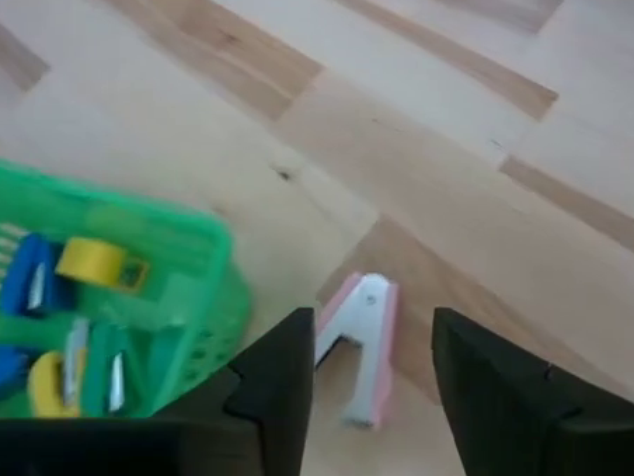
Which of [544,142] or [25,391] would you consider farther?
[25,391]

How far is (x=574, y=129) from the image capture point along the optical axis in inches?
7.24

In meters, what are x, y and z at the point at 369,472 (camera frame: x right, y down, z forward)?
(0.019, 0.085, 0.163)

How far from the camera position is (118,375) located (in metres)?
0.19

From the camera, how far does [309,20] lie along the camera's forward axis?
0.24 meters

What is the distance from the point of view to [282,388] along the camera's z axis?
6.8cm

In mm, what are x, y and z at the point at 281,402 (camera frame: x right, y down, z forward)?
(-5, 24, 67)

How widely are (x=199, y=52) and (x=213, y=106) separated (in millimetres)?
39

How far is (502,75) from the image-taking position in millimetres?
201

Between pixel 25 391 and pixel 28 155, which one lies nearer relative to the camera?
pixel 25 391

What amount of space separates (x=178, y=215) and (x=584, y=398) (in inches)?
4.97

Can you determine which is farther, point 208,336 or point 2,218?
point 2,218

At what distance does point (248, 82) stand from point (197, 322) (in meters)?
0.15

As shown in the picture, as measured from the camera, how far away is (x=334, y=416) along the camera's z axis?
0.17 m

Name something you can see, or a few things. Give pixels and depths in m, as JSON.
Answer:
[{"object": "pink-and-white stapler remover", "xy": [371, 316], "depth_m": 0.169}]

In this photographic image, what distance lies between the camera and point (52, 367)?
19.2 centimetres

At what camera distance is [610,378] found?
15.2 cm

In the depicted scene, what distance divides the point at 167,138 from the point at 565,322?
204 mm
